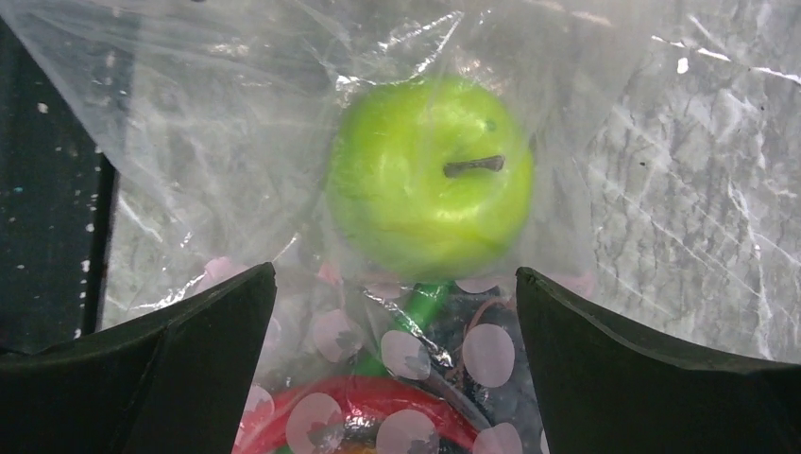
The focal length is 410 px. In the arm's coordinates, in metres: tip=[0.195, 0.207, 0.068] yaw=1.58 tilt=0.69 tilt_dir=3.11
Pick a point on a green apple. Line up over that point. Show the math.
Green apple: pixel (429, 182)
Going straight down, the gripper lands at: (392, 272)
Gap right in the picture ≈ 0.013 m
Gap up in the picture ≈ 0.034 m
Picture right, in the arm's axes = (cos(yaw), sin(yaw)) = (cos(1.58), sin(1.58)) = (-0.009, 1.000)
Picture up, in the arm's axes = (-sin(yaw), cos(yaw)) = (-1.000, -0.009)
Move = gap right × picture right + gap up × picture up = 0.013 × (-0.009, 1.000) + 0.034 × (-1.000, -0.009) = (-0.034, 0.013) m
Target = tip + move = (0.195, 0.207) + (-0.034, 0.013) = (0.161, 0.220) m
Distance to move = √((-0.034)² + 0.013²) = 0.036 m
Lined up already (within 0.02 m)? 0.036 ≥ 0.02, so no
